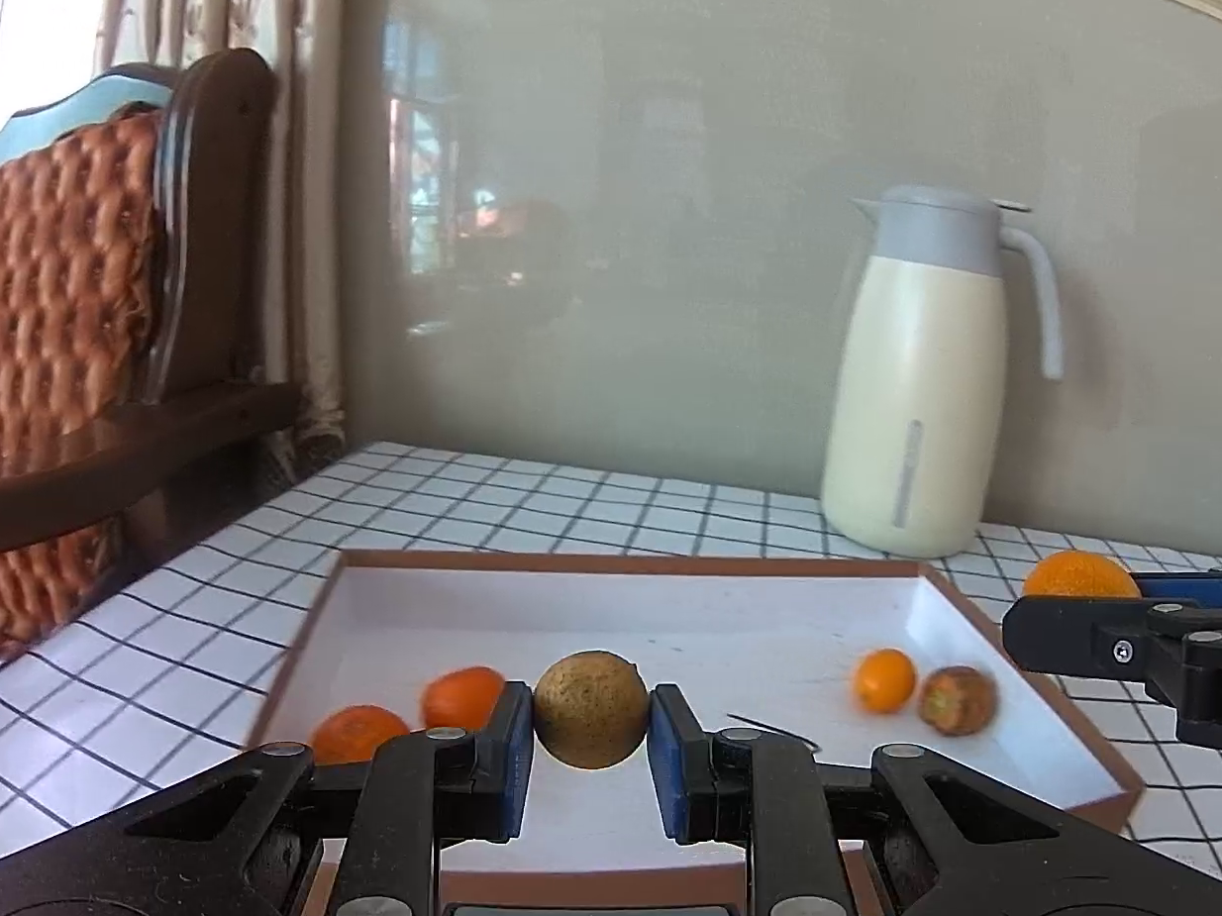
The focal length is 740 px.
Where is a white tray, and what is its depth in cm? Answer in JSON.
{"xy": [754, 637], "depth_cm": 40.3}
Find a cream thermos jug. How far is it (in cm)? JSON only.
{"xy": [919, 395], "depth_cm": 48.3}
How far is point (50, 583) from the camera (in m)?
0.577
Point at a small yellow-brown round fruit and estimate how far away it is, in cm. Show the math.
Pixel: (589, 699)
Opposite edges: (591, 652), (591, 768)
Apparent size = 768 - 652 = 116 px
Actual size: about 2.3 cm
Distance = focal length * actual size / apparent size = 740 * 2.3 / 116 = 14.7 cm
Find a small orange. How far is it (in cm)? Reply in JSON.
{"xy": [886, 677], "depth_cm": 33.3}
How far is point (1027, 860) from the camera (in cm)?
6.3
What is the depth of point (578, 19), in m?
0.571
